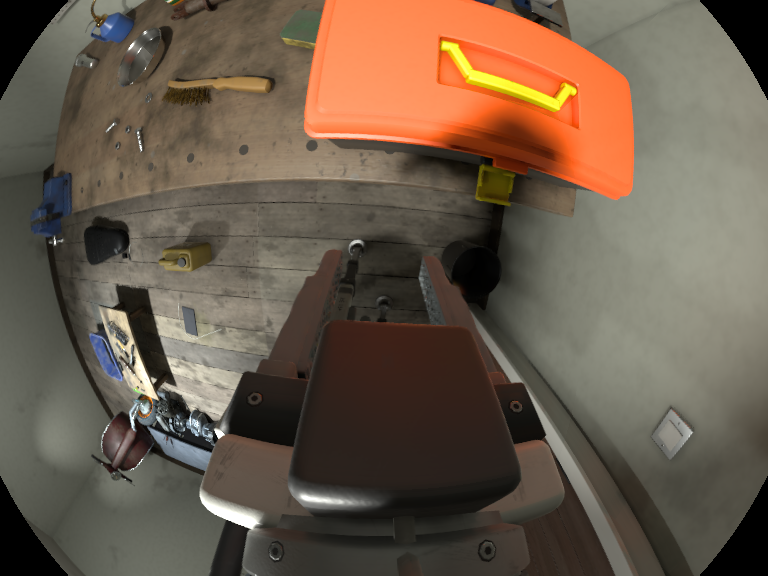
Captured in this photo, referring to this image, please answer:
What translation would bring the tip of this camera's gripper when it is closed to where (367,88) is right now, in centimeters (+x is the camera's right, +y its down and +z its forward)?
(-1.4, -16.5, 1.6)

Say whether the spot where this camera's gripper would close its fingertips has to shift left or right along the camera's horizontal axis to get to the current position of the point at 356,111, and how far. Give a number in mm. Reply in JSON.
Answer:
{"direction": "left", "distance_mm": 23}

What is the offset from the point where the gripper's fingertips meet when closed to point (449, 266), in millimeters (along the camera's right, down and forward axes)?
(291, -80, 944)

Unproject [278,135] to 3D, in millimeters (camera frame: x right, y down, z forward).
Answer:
(-167, -241, 334)

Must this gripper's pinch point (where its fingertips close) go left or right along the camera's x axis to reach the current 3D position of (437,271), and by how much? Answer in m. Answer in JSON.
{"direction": "right", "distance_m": 0.032}

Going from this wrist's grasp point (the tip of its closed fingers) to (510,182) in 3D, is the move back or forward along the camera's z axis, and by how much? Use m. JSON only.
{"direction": "forward", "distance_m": 0.112}

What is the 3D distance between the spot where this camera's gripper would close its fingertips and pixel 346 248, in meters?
1.147

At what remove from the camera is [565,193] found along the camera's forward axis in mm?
371

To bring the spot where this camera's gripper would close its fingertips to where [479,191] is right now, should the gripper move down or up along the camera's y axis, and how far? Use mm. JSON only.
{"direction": "up", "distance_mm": 104}

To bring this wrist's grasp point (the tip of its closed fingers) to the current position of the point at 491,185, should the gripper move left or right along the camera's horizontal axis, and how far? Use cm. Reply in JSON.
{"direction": "right", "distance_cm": 13.6}

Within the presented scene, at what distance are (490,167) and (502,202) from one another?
0.152ft

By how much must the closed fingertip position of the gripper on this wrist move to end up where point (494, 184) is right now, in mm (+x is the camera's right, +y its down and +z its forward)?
(140, -114, 116)

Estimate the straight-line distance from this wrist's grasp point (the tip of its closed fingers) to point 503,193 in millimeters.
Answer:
222

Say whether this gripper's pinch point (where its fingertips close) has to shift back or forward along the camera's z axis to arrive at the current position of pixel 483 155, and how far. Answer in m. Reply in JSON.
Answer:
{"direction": "forward", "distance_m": 0.071}

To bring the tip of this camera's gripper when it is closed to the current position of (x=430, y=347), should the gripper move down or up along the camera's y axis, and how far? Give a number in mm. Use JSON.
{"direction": "down", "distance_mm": 26}

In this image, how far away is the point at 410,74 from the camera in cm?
17.9

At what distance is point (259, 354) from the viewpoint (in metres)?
1.494

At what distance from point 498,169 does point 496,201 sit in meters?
0.040

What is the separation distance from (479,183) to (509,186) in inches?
1.70

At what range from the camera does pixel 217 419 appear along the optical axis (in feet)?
5.715
